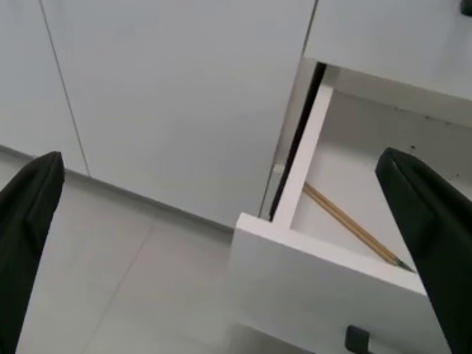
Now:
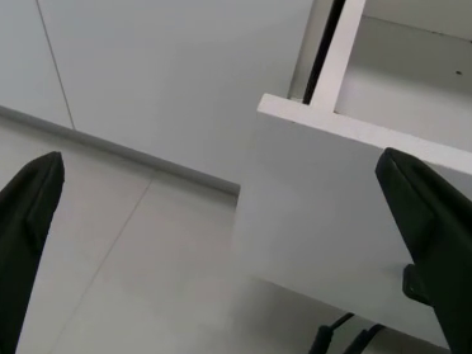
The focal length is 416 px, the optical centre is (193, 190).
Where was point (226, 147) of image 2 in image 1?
[221, 198]
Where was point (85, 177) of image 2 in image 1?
[97, 214]
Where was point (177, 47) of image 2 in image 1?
[179, 121]
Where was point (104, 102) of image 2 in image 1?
[116, 156]
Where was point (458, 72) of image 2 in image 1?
[412, 147]
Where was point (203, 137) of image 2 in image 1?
[201, 189]
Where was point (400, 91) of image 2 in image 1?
[363, 163]
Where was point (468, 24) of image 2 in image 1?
[423, 104]
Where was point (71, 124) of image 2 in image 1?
[87, 172]
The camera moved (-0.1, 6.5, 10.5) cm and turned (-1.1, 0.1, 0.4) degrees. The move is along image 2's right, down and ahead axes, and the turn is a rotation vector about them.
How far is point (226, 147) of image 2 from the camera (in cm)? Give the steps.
Match in image 1: (221, 198)
Lens distortion: small
With the camera's turn undone = (221, 198) rotated by (1.1, -0.1, -0.4) degrees = (220, 190)
Shift in y = 190 − 147 = 43 px
Pixels from centre = 190 − 190 = 0 px
Depth = (focal length × move down − pixels from centre × move ahead) ÷ shift = (416 × 6.5 − 0 × 10.5) ÷ 43 = (2704 − 0) ÷ 43 = 2704 ÷ 43 = 62.9 cm
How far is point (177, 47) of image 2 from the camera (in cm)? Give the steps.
Match in image 1: (179, 121)
Lens distortion: small
With the camera's turn undone = (179, 121) rotated by (1.1, -0.1, -0.4) degrees = (178, 113)
Shift in y = 113 − 47 = 66 px
Pixels from centre = 113 − 190 = -77 px
Depth = (focal length × move down − pixels from centre × move ahead) ÷ shift = (416 × 6.5 − (-77) × 10.5) ÷ 66 = (2704 − (-808.5)) ÷ 66 = 3512.5 ÷ 66 = 53.2 cm
